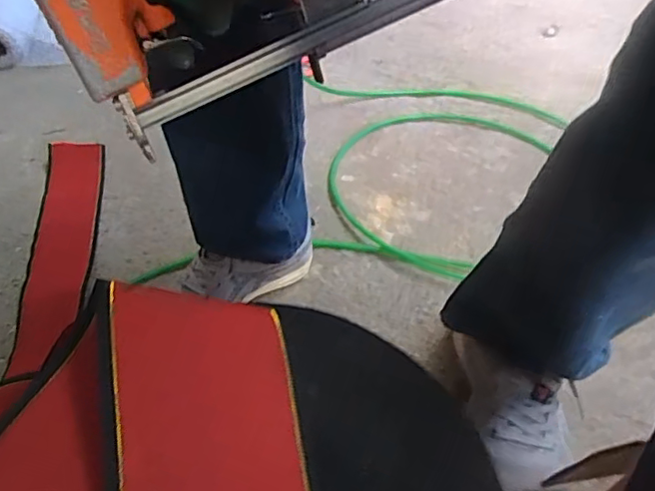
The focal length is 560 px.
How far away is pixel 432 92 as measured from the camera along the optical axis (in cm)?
118.9

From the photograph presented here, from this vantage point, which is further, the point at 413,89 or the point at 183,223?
the point at 413,89

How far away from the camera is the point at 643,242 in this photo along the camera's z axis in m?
0.402

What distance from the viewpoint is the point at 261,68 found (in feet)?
1.252

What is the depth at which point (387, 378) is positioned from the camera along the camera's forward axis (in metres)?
0.321

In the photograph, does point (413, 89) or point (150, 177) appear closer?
point (150, 177)

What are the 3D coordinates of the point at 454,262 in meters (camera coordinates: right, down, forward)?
(0.171, 0.027, 0.837)

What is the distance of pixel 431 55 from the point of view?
4.153ft

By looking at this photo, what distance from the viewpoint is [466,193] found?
939 millimetres

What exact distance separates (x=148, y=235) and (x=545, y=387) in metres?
0.539

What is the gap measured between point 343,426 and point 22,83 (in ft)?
3.335

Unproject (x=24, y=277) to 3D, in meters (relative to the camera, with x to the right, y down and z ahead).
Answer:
(-0.414, 0.043, 0.703)

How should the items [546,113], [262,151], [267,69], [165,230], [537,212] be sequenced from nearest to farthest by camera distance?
[267,69], [537,212], [262,151], [165,230], [546,113]

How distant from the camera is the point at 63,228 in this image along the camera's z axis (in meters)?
0.770

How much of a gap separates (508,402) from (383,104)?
68.6cm

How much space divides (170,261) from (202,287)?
0.132m

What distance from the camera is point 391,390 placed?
1.040ft

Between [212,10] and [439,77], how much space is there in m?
0.956

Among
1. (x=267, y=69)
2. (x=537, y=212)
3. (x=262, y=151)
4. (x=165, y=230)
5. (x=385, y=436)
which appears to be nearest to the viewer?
(x=385, y=436)

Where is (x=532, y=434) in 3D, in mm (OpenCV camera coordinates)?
(196, 187, 589)

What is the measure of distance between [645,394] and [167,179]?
686mm

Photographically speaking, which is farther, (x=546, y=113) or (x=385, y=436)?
(x=546, y=113)

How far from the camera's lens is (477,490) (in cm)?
28.1
